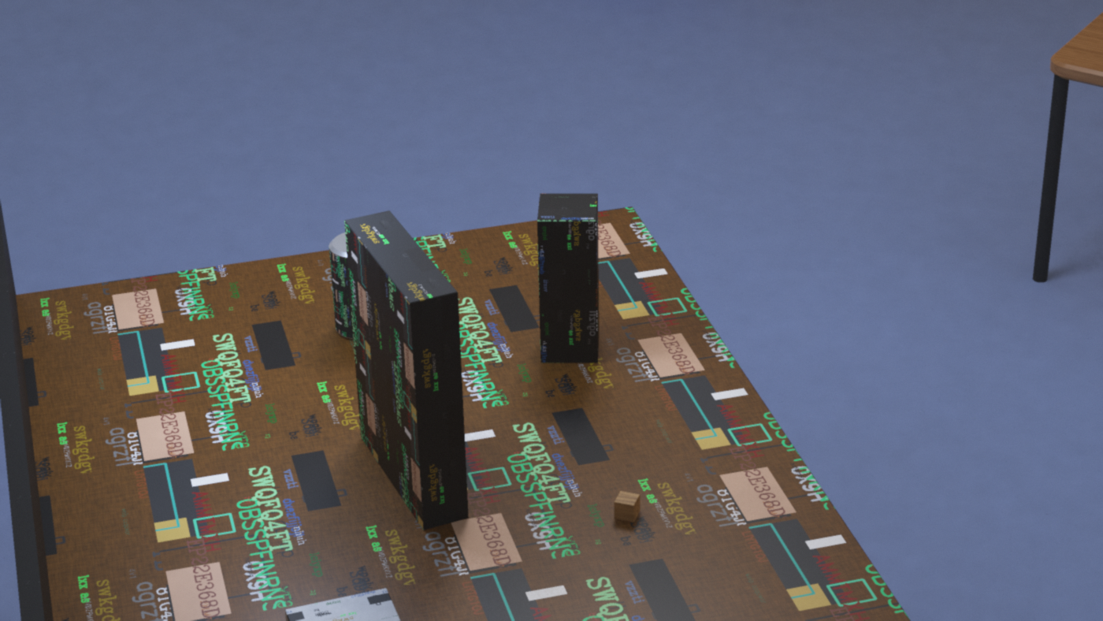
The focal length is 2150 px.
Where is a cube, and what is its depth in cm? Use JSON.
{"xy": [626, 506], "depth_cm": 229.2}
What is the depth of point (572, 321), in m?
2.56
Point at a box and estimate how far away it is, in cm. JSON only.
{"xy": [568, 277], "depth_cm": 252.6}
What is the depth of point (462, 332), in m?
2.65
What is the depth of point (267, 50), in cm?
521.9
